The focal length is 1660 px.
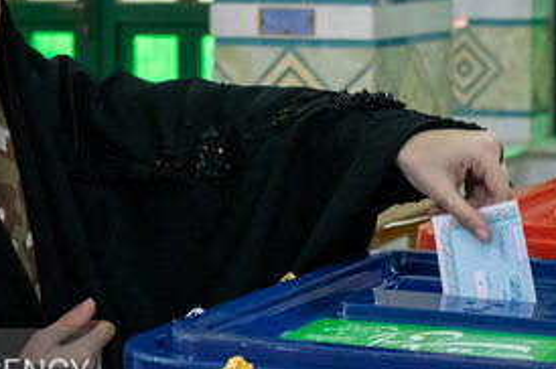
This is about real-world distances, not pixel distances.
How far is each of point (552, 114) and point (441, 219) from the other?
4144 mm

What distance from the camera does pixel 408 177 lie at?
6.03ft

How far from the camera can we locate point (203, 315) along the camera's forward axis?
5.10ft

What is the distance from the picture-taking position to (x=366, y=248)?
6.48 ft

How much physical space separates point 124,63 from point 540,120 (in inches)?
60.0

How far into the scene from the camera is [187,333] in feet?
4.90

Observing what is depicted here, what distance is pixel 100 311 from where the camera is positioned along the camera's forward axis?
203cm

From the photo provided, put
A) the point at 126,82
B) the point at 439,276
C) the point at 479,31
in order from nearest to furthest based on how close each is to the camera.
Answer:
1. the point at 439,276
2. the point at 126,82
3. the point at 479,31

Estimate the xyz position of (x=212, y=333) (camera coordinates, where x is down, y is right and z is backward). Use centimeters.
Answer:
(13, -6, -149)

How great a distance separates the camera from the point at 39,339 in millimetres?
1914

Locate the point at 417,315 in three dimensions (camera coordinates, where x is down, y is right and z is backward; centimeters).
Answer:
(12, 13, -158)

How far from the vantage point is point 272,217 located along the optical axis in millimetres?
2018

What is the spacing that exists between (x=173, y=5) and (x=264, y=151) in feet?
13.0

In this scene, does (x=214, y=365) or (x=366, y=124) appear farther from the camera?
(x=366, y=124)

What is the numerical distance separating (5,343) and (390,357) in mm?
686

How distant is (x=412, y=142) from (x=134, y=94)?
0.47m

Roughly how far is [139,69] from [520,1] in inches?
56.0

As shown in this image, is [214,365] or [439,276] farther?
[439,276]

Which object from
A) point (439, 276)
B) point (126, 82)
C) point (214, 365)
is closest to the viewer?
point (214, 365)

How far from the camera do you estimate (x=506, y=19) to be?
5.53 metres

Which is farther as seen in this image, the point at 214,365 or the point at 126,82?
the point at 126,82

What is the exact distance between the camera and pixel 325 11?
15.7 feet

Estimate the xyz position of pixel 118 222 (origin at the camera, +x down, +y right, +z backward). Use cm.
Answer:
(5, -20, -211)
